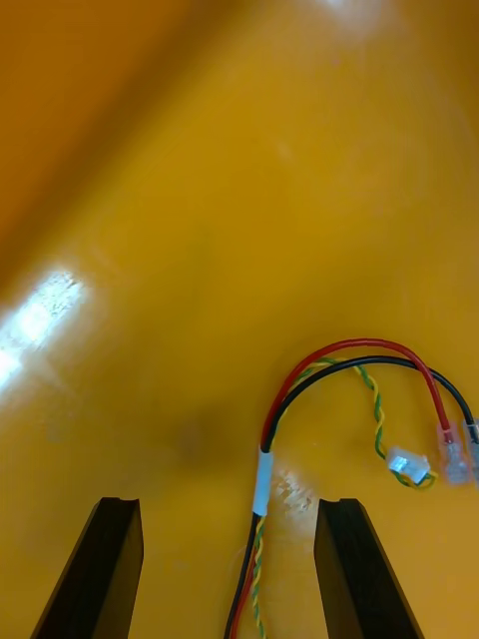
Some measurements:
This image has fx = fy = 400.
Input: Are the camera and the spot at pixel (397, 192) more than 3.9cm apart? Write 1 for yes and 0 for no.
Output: 1
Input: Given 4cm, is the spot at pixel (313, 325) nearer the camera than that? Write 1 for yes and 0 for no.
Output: 0
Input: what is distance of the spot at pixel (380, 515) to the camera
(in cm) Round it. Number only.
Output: 13
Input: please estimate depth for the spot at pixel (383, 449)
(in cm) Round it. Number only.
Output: 12
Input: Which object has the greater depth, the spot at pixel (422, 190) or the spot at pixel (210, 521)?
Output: spot at pixel (210, 521)
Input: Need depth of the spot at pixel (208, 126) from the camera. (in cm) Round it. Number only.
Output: 9
